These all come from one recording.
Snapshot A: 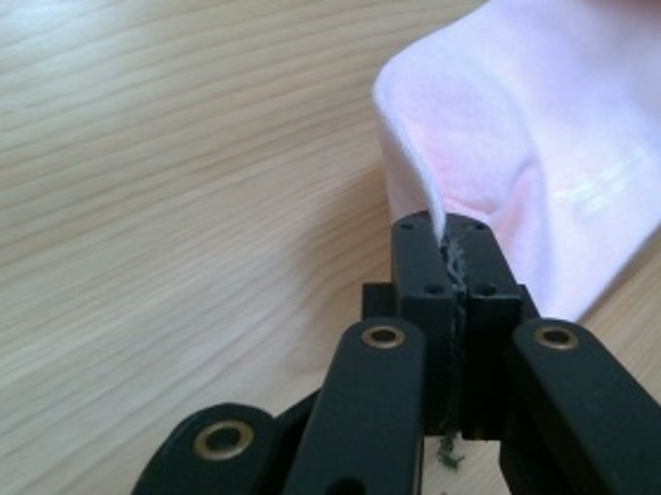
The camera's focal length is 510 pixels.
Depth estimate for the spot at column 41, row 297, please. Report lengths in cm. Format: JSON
{"estimate_cm": 11.5}
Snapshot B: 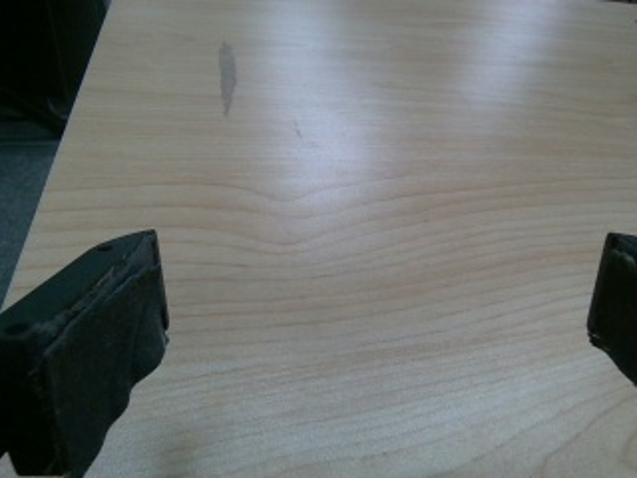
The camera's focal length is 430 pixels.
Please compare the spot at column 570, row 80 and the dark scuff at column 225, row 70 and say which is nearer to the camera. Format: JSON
{"estimate": "dark scuff at column 225, row 70"}
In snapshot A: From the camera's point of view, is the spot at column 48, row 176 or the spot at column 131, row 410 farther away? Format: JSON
{"estimate": "spot at column 48, row 176"}
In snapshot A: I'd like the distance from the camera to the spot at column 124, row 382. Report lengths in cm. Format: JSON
{"estimate_cm": 10.9}
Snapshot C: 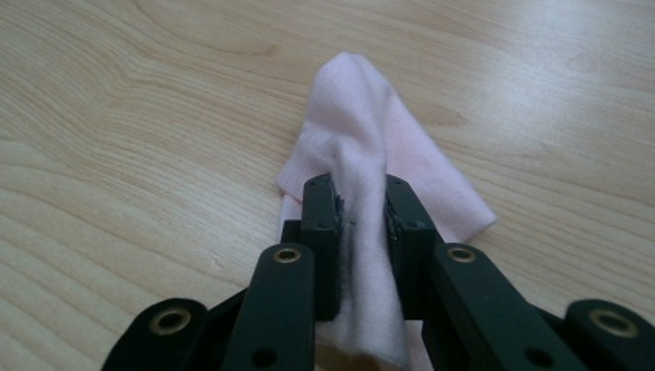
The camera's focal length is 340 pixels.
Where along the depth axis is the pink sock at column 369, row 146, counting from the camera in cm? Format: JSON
{"estimate_cm": 9.5}
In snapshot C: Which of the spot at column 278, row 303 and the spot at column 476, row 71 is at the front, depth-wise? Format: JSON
{"estimate": "spot at column 278, row 303"}
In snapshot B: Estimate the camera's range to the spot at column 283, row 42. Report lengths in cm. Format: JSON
{"estimate_cm": 28.3}
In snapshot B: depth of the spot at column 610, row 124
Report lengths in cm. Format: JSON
{"estimate_cm": 27.3}
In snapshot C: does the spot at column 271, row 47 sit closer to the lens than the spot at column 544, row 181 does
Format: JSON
{"estimate": false}
